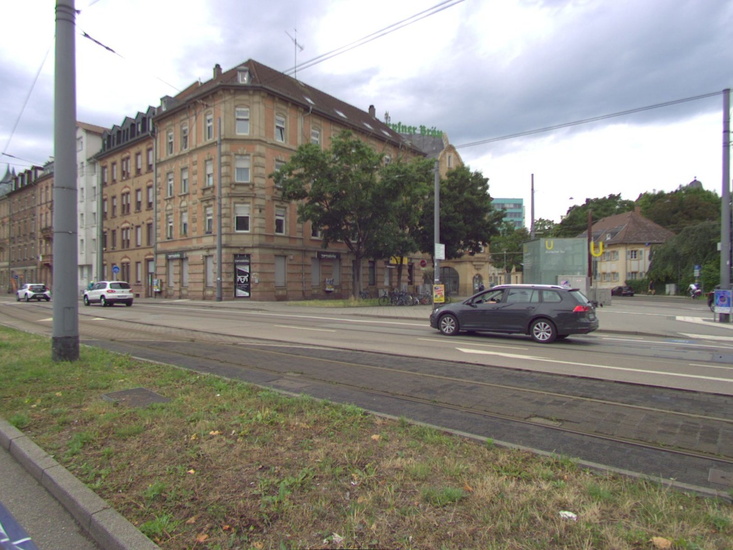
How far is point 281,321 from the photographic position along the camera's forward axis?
18.7m

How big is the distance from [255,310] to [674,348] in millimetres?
20449

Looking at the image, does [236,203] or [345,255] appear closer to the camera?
[236,203]

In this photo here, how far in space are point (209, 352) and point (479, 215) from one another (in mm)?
31610

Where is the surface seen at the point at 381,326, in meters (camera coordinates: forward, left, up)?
(16.90, -0.55, -1.83)

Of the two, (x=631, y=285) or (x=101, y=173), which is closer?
(x=101, y=173)

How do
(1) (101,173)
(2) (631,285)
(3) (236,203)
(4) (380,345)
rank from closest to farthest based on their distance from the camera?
(4) (380,345)
(3) (236,203)
(1) (101,173)
(2) (631,285)

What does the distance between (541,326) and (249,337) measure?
7857 millimetres

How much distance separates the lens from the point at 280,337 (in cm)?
1279

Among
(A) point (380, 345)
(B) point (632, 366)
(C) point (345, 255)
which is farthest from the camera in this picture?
(C) point (345, 255)

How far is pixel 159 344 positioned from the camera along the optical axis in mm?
11060

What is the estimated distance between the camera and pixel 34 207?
198 ft

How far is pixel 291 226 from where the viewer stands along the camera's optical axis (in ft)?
117

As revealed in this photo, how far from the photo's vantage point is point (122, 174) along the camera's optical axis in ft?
144

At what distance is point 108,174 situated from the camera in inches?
1787

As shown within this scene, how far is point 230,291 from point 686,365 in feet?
94.5

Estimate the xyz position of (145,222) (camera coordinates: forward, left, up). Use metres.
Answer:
(40.57, 20.01, 4.64)

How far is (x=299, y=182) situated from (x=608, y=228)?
6568cm

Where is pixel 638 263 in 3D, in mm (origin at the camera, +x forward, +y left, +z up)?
(69678, -40342, 1695)

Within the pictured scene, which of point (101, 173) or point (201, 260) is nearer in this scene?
point (201, 260)

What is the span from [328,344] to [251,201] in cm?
2429

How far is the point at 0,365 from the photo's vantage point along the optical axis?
7.42m

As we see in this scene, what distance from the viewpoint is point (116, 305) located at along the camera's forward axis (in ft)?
92.7
